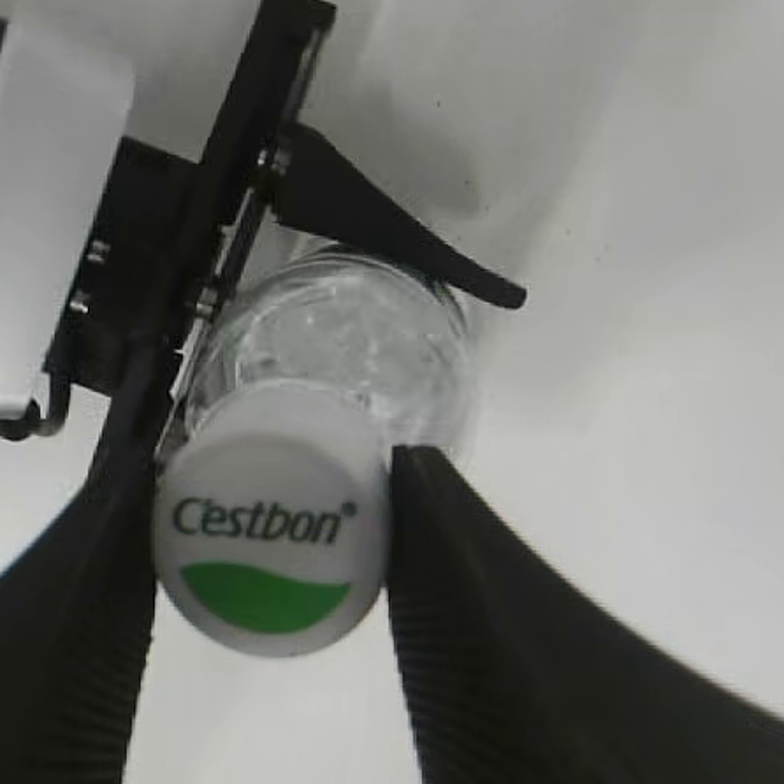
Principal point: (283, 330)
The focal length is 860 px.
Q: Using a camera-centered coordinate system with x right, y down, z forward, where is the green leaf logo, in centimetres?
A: (-0.4, 3.3, 10.7)
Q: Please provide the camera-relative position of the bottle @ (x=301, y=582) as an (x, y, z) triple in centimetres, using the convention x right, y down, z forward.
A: (0.2, 3.1, 10.6)
